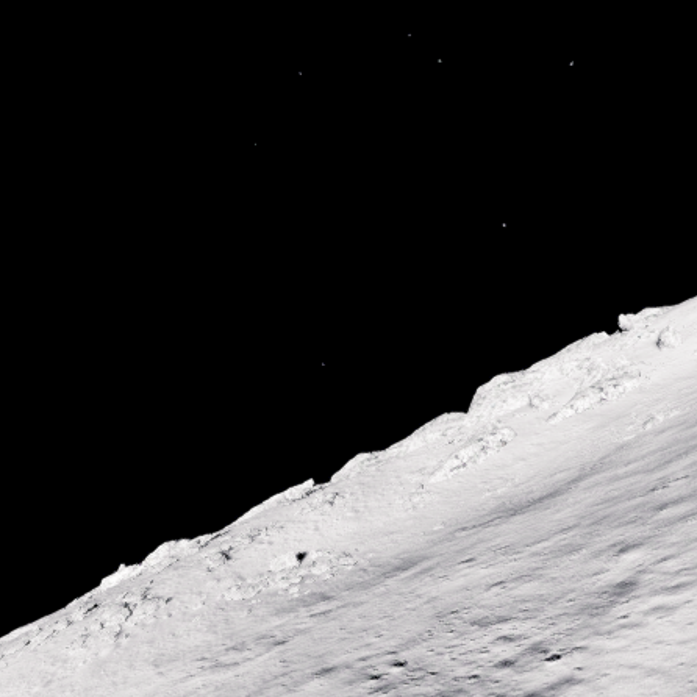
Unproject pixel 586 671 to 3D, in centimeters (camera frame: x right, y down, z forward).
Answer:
(678, 924, 1303)

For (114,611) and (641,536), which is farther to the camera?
(114,611)

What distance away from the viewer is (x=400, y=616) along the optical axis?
23.2m

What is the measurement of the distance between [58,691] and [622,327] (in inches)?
2939

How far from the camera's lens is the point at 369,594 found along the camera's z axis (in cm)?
2981

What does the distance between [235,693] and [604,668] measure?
17333 millimetres

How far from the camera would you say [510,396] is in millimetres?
69711

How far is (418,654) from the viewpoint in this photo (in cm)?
1853

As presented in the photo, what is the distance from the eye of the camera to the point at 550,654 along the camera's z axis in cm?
1461

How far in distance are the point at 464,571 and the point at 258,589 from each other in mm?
20408

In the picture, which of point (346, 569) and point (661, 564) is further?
point (346, 569)

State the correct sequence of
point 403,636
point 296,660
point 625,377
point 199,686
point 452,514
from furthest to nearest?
point 625,377 → point 452,514 → point 199,686 → point 296,660 → point 403,636

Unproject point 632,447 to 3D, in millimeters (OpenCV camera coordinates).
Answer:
(23481, 8314, 38489)

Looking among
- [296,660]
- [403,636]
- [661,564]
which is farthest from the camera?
[296,660]

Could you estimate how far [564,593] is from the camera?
59.0 ft

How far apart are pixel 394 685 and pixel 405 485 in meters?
38.3

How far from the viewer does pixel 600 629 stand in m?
14.6

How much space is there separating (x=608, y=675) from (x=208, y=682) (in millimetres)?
22001

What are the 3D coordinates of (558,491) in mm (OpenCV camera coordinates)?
(15875, 10891, 35523)

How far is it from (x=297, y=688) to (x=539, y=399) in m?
49.3

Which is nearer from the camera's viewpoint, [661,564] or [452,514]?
[661,564]

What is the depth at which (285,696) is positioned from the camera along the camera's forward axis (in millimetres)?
19963

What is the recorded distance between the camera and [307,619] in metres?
30.3
